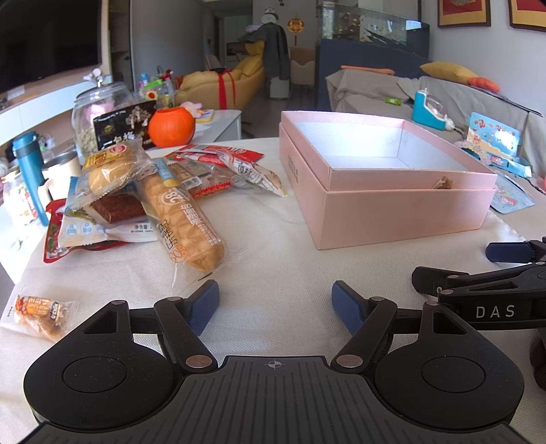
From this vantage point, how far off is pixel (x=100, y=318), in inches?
Roughly 2.9 in from the viewpoint.

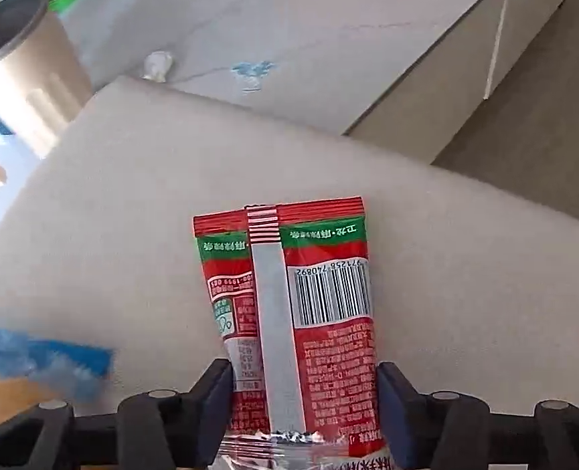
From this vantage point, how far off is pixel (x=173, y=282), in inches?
Roughly 7.9 in from the viewpoint.

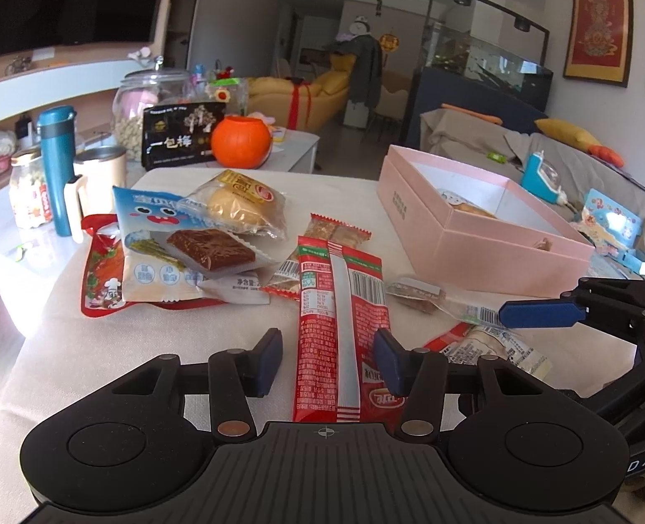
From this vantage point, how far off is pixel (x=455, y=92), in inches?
Roughly 66.1 in from the viewpoint.

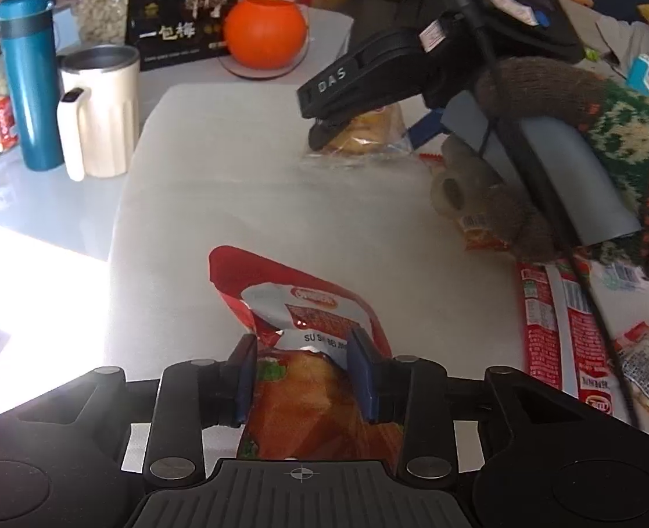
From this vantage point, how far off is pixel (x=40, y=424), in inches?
Roughly 2.5 in from the viewpoint.

